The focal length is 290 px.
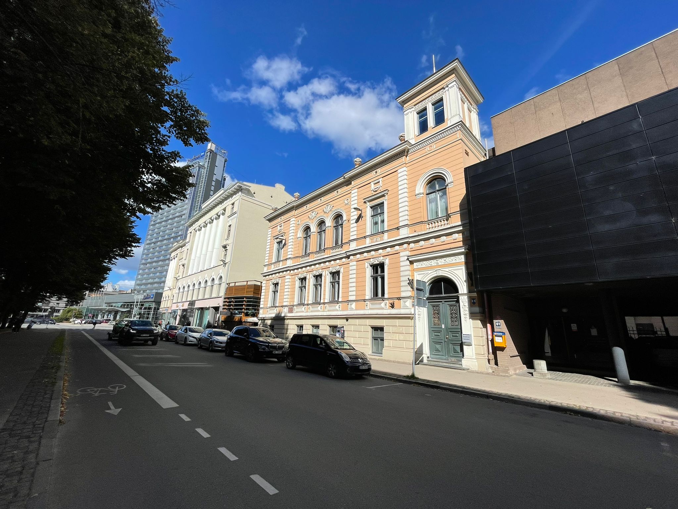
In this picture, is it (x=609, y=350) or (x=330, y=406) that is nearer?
(x=330, y=406)

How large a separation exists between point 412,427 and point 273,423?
268 centimetres

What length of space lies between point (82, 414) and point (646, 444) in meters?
10.5

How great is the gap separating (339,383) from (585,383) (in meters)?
8.91

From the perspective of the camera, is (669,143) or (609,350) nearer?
(669,143)

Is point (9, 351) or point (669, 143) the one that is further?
point (9, 351)

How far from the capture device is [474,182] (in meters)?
13.8

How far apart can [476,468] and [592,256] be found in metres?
9.66

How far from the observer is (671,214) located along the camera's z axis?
29.1ft

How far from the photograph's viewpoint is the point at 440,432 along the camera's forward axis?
5.40 m

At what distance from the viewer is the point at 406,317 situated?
51.0 ft

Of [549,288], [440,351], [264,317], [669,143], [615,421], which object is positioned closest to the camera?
[615,421]

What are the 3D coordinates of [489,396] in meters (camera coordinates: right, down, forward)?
(4.55, 4.29, 8.74)

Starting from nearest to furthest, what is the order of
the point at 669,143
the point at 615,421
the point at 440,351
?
the point at 615,421
the point at 669,143
the point at 440,351

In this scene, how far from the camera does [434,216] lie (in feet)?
52.4

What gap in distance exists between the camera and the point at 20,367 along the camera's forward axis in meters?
9.09

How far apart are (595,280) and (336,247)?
1425 centimetres

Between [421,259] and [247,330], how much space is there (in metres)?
10.2

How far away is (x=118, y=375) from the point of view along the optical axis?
928 centimetres

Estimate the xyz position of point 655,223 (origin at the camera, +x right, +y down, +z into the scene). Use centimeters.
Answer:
(996, -98, 912)

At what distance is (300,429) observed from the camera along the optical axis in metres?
5.22

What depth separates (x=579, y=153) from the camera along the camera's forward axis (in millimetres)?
10930

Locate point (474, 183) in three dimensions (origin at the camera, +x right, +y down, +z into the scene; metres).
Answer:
(6.44, -3.37, 13.80)
